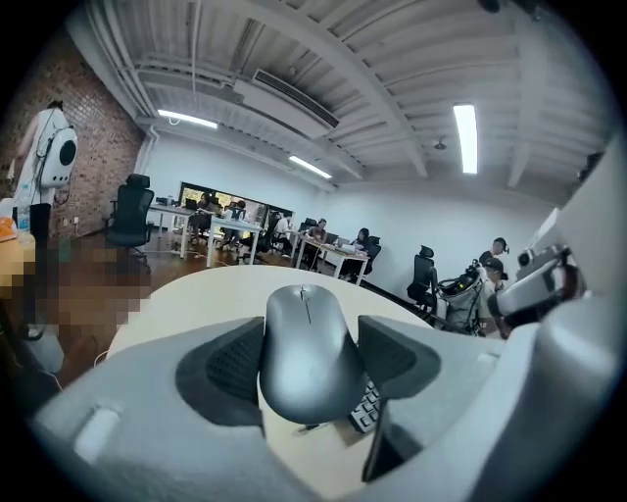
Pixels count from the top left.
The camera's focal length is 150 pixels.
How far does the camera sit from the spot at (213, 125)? 191.7 centimetres.
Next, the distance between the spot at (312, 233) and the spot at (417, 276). 228.3 centimetres.
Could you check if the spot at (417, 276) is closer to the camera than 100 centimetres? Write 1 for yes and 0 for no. 0
